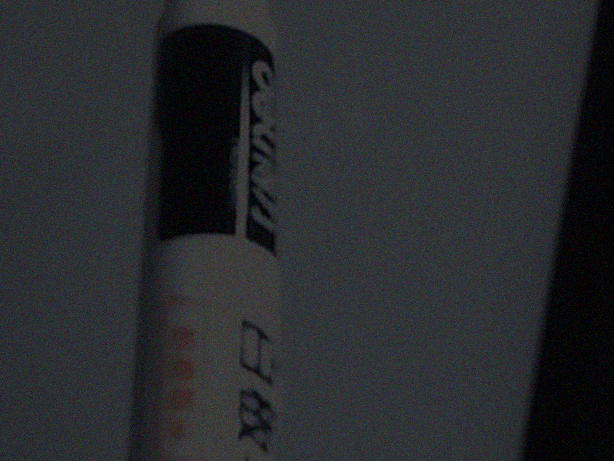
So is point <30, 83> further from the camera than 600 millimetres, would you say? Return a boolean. False
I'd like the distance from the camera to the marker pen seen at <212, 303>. 91 millimetres.
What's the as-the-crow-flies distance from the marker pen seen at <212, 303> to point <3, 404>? 372 millimetres.
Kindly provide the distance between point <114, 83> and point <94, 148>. 27 millimetres.
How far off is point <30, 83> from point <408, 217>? 153 millimetres.
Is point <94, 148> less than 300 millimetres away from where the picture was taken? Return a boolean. False
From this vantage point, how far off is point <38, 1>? 374 millimetres.
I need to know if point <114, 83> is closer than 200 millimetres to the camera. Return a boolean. False
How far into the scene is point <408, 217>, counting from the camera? 405 millimetres.
